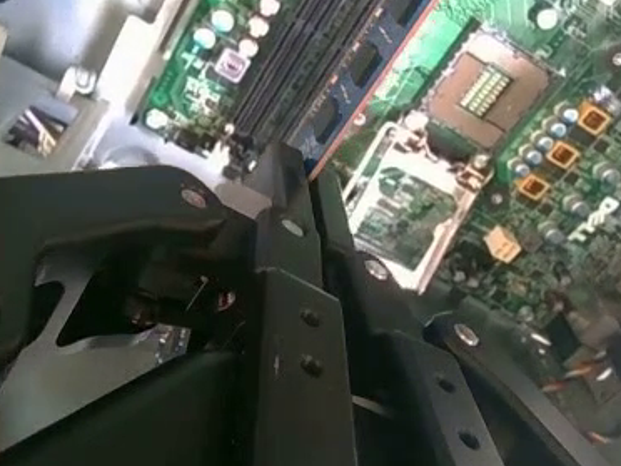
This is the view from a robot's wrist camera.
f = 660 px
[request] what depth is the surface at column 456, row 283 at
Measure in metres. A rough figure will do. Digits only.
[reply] 0.32
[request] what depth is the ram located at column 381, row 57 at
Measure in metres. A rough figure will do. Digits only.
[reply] 0.15
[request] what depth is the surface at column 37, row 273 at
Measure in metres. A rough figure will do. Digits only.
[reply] 0.08
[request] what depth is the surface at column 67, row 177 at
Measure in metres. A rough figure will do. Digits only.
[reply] 0.10
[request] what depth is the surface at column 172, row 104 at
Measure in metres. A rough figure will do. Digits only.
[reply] 0.27
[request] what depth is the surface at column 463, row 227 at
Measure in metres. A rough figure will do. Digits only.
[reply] 0.31
